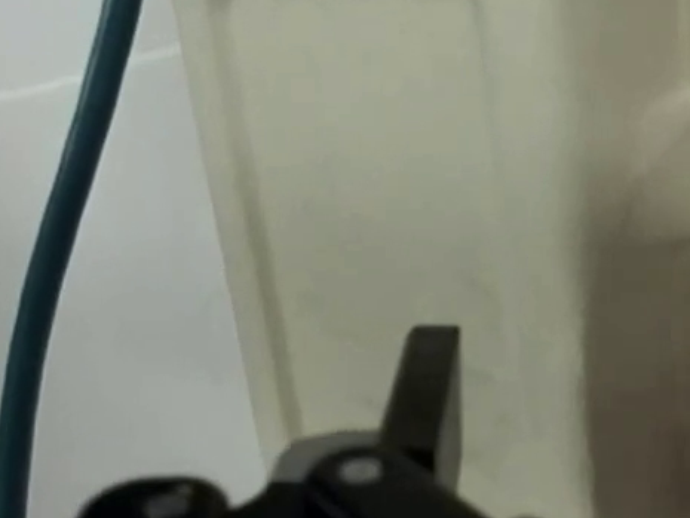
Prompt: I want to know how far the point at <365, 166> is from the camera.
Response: 21.0 centimetres.

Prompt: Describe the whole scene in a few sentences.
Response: A pale cream or beige panel-like surface fills the middle of the view, with a smooth whitish surface to its left and a darker, shadowy brownish area to its right. A dark teal cable or hose curves down the left side. Black gripper parts show at the bottom, and the image is rather blurry.

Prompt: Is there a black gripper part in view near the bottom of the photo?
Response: Yes, there is.

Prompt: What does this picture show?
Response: It shows a blurry close view of a cream-coloured surface beside a white one, with a dark teal cable or hose on the left and black gripper parts at the bottom.

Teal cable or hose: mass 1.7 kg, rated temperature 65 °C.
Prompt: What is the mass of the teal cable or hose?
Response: The teal cable or hose has a mass of 1.7 kg.

